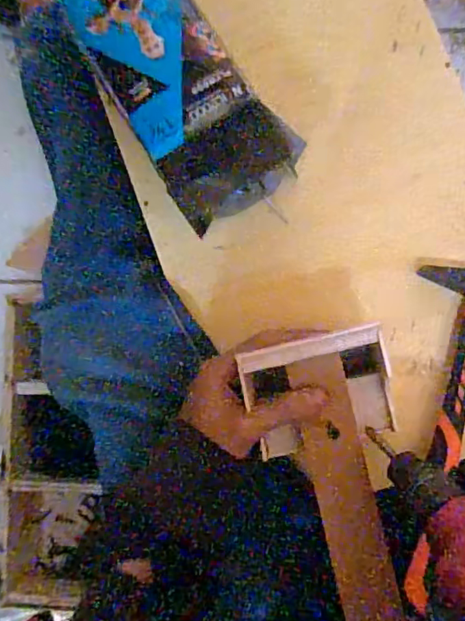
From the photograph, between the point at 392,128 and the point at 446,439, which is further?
the point at 392,128

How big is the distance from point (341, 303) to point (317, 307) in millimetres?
21

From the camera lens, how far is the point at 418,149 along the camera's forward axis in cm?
43.8

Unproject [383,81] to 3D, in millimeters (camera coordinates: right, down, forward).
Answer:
(132, -200, 443)

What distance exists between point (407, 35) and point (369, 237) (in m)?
0.18

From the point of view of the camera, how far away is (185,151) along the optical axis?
15.68 inches

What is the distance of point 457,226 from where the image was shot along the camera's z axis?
1.403 ft

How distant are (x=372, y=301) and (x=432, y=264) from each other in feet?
0.19

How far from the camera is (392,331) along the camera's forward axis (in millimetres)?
430

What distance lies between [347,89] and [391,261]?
0.513ft

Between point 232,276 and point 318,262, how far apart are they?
7.5 cm

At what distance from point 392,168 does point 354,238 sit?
70mm

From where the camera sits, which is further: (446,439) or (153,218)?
(153,218)

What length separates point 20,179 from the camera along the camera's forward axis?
0.66 meters

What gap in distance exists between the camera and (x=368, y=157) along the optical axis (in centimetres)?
44.7

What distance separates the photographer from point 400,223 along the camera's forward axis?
1.431ft

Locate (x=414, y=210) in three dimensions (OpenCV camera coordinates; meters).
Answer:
(0.156, -0.086, 0.434)

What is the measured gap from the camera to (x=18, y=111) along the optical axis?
65.5cm

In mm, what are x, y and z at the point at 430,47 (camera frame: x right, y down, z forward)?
(173, -230, 439)

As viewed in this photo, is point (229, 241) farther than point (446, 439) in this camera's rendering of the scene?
Yes

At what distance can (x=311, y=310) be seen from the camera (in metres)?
0.45
